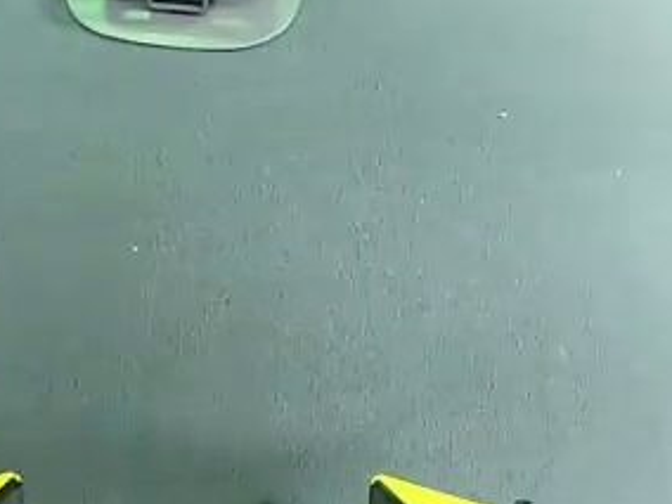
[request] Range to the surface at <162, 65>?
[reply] 14.2 centimeters
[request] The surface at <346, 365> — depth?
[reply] 13.4 centimeters
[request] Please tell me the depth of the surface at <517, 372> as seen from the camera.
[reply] 15.0 centimeters
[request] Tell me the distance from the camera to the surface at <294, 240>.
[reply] 13.9 centimeters
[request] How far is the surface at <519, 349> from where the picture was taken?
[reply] 15.2 centimeters
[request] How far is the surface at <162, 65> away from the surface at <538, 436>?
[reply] 16.7 centimeters
